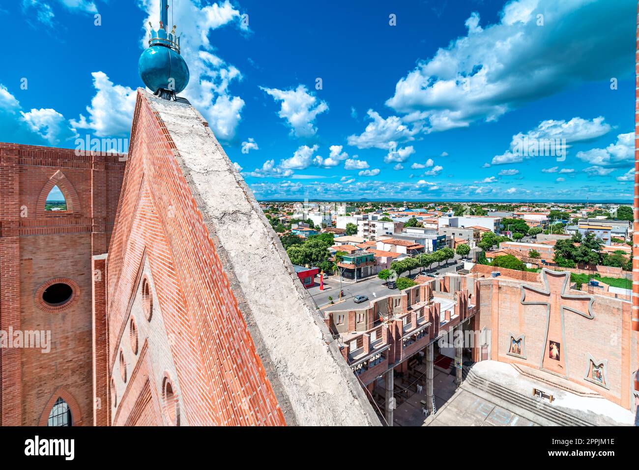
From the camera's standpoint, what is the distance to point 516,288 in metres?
20.2

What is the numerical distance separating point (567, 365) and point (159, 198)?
78.6ft

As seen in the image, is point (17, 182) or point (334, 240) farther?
point (334, 240)

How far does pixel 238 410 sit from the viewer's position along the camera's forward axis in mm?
3090

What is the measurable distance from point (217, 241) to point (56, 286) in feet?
30.8

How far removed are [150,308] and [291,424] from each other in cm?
401

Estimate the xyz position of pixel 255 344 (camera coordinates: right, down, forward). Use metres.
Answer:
(-0.65, 1.12, 3.04)

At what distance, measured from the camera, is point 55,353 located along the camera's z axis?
30.9ft

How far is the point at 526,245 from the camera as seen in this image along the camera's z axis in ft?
159

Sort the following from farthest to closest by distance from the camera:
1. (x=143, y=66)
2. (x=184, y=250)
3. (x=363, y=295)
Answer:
(x=363, y=295), (x=143, y=66), (x=184, y=250)

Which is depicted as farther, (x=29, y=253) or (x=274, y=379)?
(x=29, y=253)

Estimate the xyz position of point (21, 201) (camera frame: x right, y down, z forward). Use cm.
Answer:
(-862, -96, 856)

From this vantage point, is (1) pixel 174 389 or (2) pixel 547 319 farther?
(2) pixel 547 319

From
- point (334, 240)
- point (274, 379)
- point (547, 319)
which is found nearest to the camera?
point (274, 379)

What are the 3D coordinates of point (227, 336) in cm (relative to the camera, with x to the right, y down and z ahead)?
(-104, 115, 335)

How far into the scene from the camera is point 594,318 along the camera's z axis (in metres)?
17.1

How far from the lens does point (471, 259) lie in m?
54.2

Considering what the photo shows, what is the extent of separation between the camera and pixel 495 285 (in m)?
21.0

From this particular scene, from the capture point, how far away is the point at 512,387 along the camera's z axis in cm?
1820

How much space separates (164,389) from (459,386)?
20091 millimetres

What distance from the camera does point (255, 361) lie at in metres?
3.02

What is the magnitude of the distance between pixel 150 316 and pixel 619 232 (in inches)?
3857

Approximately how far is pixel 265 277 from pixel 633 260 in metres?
4.07
